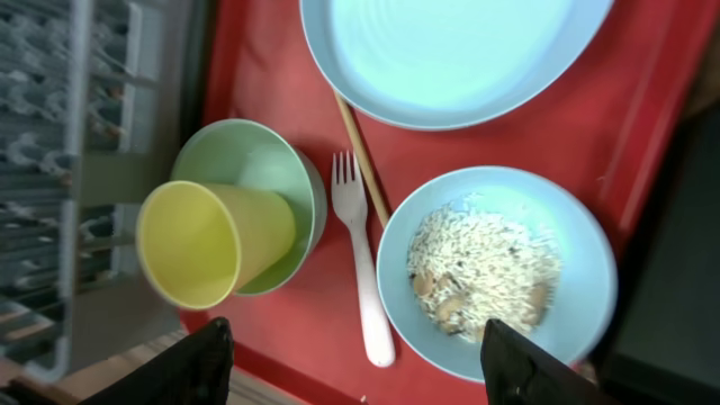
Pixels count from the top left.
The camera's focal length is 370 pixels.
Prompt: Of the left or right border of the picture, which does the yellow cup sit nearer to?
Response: left

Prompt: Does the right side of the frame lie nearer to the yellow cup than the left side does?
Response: no

